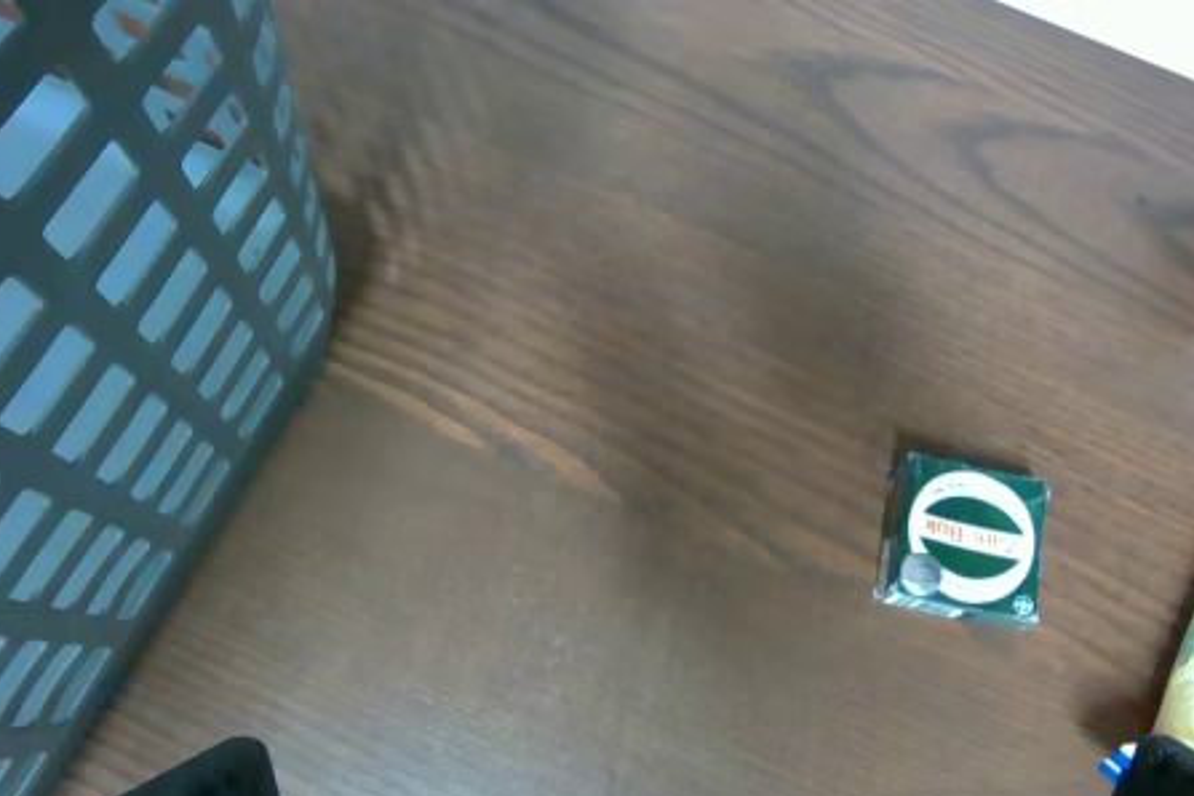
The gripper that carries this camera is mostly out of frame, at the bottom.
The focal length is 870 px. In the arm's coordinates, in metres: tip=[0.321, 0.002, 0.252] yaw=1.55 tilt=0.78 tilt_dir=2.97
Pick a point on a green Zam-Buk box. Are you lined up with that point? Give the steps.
Green Zam-Buk box: pixel (965, 511)
Spot straight below the gripper: (590, 770)
Gap right in the image: about 0.152 m
Gap up in the image: about 0.105 m
Image right, in the arm's axes = (cos(yaw), sin(yaw)) = (cos(1.55), sin(1.55)) = (0.021, 1.000)
Image up, in the arm's axes = (-sin(yaw), cos(yaw)) = (-1.000, 0.021)
Move = gap right * image right + gap up * image up = 0.152 * (0.021, 1.000) + 0.105 * (-1.000, 0.021) = (-0.102, 0.154) m
New position = tip + move = (0.321, 0.002) + (-0.102, 0.154) = (0.219, 0.156) m
Distance to move = sqrt((-0.102)^2 + 0.154^2) = 0.185 m
Lined up (within 0.02 m)? 0.185 >= 0.02, so no
